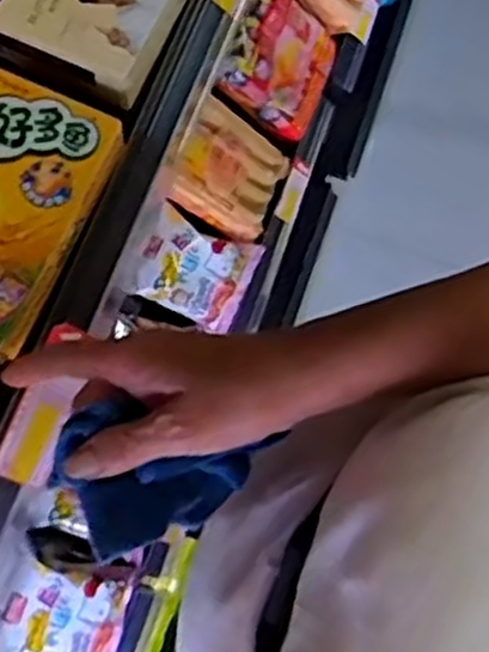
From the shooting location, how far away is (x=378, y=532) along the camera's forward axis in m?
0.39

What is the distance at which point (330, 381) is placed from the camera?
42.6 centimetres

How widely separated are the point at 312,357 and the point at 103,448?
11.2 centimetres

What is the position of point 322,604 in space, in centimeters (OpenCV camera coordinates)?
(3.3, 11.8, 39.5)

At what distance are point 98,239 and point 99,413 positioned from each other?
131 mm

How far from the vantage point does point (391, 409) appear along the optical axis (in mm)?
461

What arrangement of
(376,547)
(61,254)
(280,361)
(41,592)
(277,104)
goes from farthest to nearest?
(277,104)
(41,592)
(61,254)
(280,361)
(376,547)

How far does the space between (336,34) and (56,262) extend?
0.84m

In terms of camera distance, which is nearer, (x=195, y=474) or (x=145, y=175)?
(x=195, y=474)

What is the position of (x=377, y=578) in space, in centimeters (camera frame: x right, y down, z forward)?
(5.3, 10.0, 36.7)

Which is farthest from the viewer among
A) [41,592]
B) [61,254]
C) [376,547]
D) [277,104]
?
[277,104]

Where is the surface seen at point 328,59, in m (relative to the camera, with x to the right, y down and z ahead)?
(0.118, -0.374, 1.138)

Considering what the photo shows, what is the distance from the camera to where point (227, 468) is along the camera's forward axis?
464mm

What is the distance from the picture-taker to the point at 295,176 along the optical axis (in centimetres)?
113.8

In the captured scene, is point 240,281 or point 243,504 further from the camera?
point 240,281

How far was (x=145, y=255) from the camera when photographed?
40.39 inches

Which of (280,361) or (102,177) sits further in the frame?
(102,177)

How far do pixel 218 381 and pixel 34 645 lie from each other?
63.8 cm

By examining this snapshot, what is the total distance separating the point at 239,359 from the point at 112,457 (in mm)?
77

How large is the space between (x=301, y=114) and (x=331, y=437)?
0.72 meters

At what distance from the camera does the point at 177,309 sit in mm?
1058

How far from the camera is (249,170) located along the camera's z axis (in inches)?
42.35

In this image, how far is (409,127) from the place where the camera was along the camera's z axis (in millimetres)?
2204
